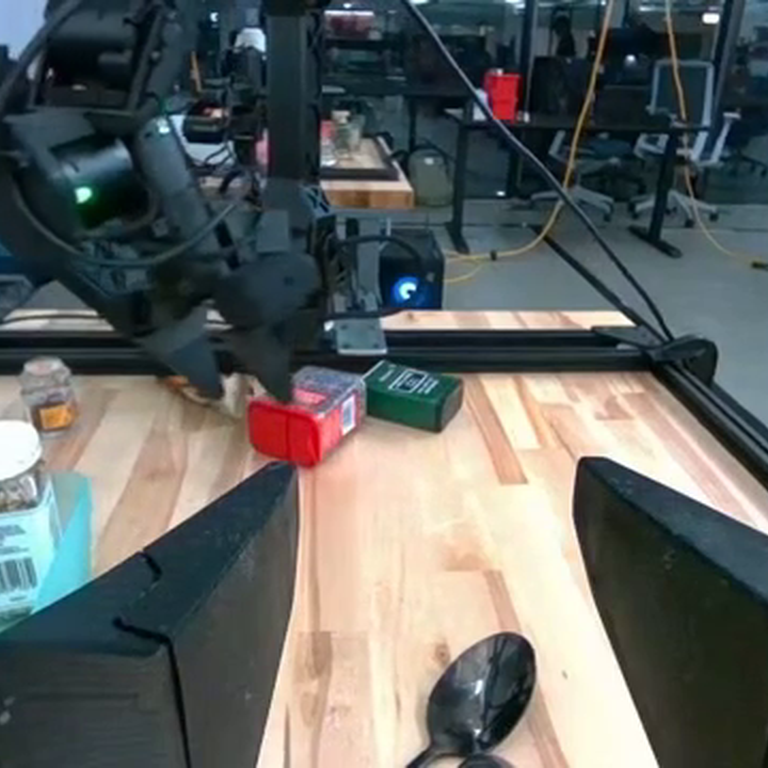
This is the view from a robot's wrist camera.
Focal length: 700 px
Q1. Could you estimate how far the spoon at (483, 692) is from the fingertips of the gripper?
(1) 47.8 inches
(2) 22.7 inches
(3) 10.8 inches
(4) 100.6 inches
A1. (3)

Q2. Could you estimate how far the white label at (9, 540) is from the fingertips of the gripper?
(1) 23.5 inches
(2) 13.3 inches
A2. (2)

